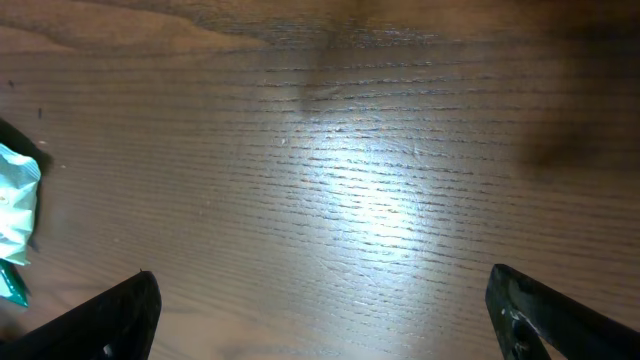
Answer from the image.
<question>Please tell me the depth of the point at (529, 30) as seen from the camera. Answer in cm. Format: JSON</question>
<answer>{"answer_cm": 9.3}</answer>
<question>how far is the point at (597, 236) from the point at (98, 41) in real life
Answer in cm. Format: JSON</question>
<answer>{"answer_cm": 21.7}</answer>
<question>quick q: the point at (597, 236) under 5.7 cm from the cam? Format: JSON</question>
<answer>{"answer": false}</answer>
